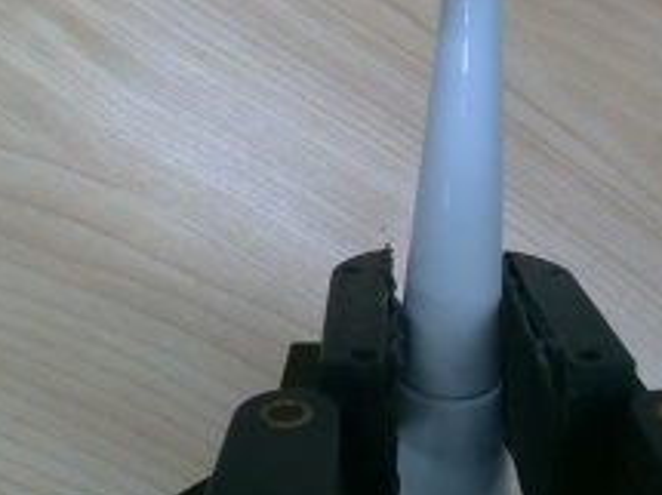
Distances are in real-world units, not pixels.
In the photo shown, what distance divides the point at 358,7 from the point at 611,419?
15.8cm

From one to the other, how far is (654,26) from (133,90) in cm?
15.6

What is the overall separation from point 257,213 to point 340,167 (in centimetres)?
2.7

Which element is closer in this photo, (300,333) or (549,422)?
(549,422)

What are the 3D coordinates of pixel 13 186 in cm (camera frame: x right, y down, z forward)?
(-9.0, -1.7, 19.8)

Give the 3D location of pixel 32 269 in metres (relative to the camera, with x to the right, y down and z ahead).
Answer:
(-0.083, 0.006, 0.194)

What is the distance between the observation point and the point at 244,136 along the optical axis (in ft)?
0.646

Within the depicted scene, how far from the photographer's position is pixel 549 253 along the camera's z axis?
0.189 meters

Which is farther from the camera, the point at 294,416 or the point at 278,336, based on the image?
the point at 278,336

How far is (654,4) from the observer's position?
0.198m

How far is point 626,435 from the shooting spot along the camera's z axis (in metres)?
0.071

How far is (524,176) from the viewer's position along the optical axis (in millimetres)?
192

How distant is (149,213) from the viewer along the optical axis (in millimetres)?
195

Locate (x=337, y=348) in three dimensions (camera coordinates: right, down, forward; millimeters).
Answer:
(1, 12, 81)

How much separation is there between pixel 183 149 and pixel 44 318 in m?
0.061

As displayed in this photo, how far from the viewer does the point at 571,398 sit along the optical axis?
0.073m

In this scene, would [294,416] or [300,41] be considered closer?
[294,416]

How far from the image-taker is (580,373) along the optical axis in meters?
0.073

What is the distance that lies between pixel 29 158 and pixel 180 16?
0.060 meters

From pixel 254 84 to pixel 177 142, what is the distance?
28mm

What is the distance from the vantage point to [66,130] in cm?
19.9
